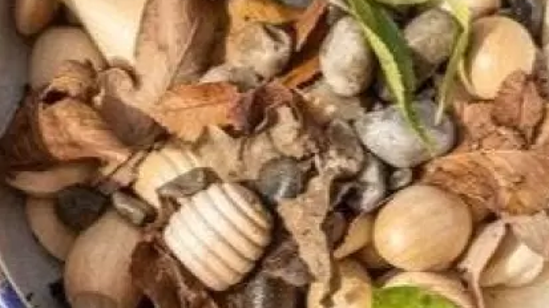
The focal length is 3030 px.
<question>camera to the ridged wooden bead at (x=219, y=235) distance pls
Measure in meters. Tell me briefly.</question>
<answer>I'd estimate 0.866 m.</answer>
<question>Estimate how far from the lens point (x=63, y=275) is. Measure in meters. Tell me briefly.</question>
<answer>It's roughly 0.900 m from the lens.</answer>
<question>is the camera less than 1.8 m away from point (x=269, y=93)
Write 1 for yes and 0 for no.</question>
<answer>1</answer>
<question>From where this photo was taken, how far away is point (x=49, y=267)? Measure in meters. Tell me briefly.</question>
<answer>0.905 m, roughly.</answer>
<question>Give me the range from the camera to point (x=200, y=134). Measure in meters. Tell me briefly.</question>
<answer>That's 0.880 m.</answer>
